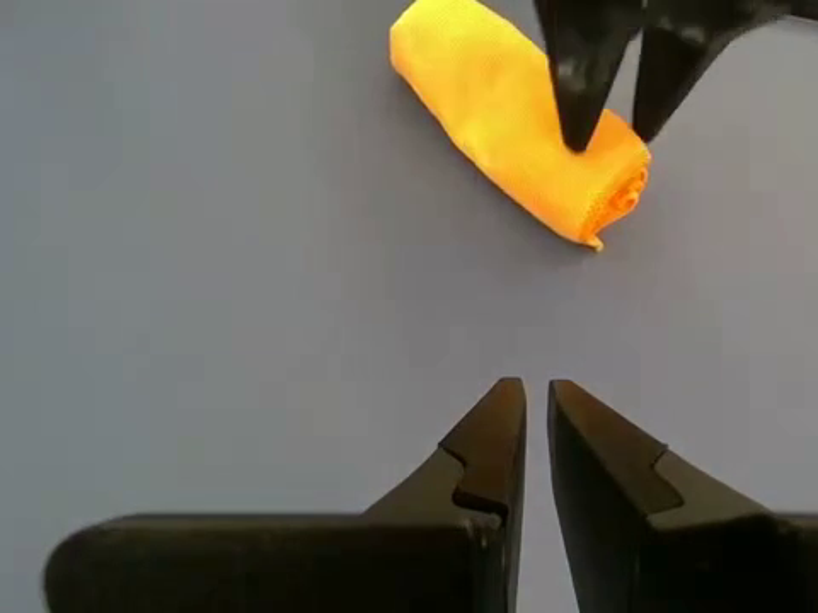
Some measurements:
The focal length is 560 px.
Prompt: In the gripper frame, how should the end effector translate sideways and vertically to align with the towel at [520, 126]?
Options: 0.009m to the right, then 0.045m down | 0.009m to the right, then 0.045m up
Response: 0.009m to the right, then 0.045m up

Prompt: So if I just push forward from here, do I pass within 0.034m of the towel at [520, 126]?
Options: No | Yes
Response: No

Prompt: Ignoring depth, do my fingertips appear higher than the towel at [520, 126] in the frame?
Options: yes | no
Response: no

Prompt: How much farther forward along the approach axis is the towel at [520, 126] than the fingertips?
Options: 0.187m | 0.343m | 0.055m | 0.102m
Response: 0.187m

